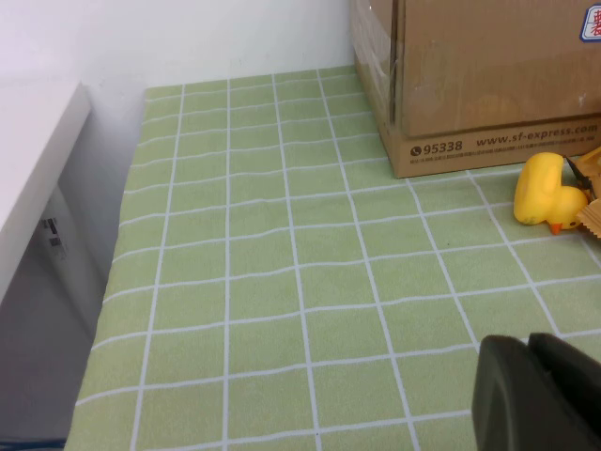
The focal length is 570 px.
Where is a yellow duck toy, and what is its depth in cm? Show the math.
Location: (541, 199)
Opposite edges: (542, 221), (563, 162)
Size in the image = √((563 − 542)² + (221 − 162)²) = 63 px
Actual size ≈ 4.3 cm
Distance = focal length × actual size ÷ size in the image = 570 × 4.3 ÷ 63 = 38.9 cm
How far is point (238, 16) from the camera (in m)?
0.581
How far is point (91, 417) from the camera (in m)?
0.314
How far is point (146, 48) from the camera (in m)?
0.593
